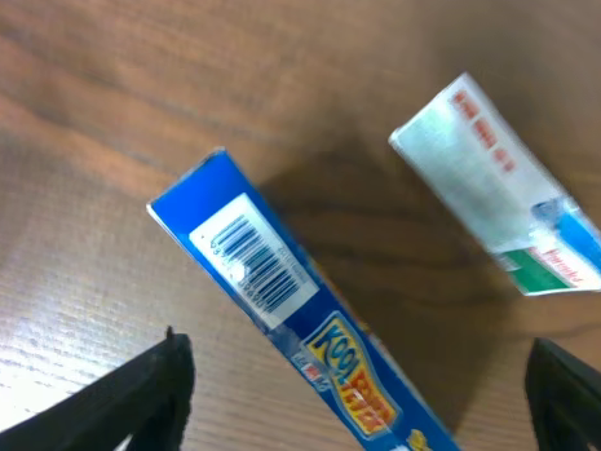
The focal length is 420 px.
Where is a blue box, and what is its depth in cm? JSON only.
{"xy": [212, 212], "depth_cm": 11.5}
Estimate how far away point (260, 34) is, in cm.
22.7
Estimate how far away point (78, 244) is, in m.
0.197
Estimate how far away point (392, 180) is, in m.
0.234
